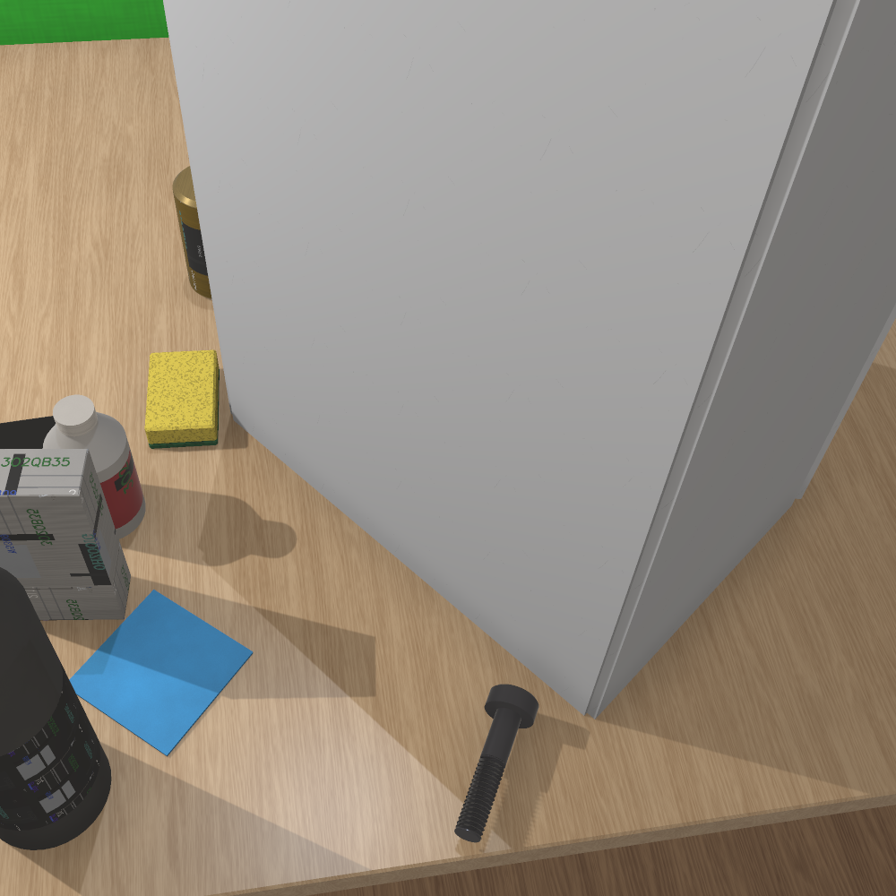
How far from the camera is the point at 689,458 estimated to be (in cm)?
58.2

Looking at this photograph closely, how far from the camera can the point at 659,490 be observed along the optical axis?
61.0 centimetres

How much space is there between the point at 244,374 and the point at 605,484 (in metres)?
0.39

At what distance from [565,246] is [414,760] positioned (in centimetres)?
42.8

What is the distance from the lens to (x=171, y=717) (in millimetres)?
820

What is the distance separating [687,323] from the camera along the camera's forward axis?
52.0cm

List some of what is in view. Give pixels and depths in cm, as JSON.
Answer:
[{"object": "box", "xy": [61, 535], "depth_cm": 77.3}, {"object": "bolt", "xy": [495, 754], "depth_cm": 78.7}]

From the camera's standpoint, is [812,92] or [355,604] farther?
[355,604]

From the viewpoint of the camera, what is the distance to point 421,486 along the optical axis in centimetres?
81.1

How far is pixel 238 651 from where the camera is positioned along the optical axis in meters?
0.85

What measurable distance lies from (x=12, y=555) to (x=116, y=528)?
4.73 inches

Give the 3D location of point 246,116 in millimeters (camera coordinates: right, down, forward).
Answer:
(-125, -206, 689)

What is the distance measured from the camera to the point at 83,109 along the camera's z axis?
49.74 inches

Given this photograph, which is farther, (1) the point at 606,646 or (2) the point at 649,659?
(2) the point at 649,659

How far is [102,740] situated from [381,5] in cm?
55.1

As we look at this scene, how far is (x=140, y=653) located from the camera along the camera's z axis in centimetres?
85.0

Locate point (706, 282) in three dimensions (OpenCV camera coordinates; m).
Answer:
(0.116, -0.074, 0.497)
